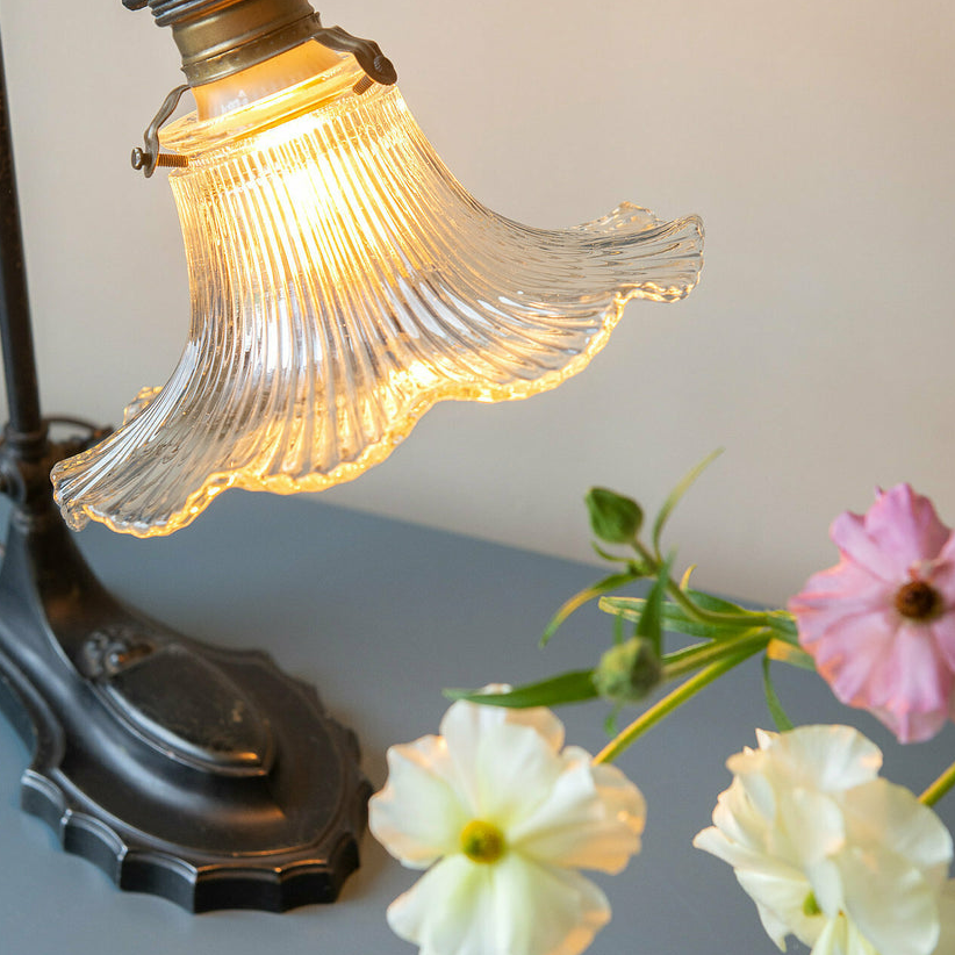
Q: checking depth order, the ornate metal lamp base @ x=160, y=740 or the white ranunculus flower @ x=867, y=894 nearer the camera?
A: The white ranunculus flower.
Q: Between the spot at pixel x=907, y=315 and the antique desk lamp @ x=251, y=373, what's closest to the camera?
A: The antique desk lamp @ x=251, y=373.
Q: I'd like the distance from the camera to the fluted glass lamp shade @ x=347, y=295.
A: About 55.6 cm.
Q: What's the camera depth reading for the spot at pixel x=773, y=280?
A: About 82.8 cm.
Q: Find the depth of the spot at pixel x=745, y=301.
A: About 83.9 cm.
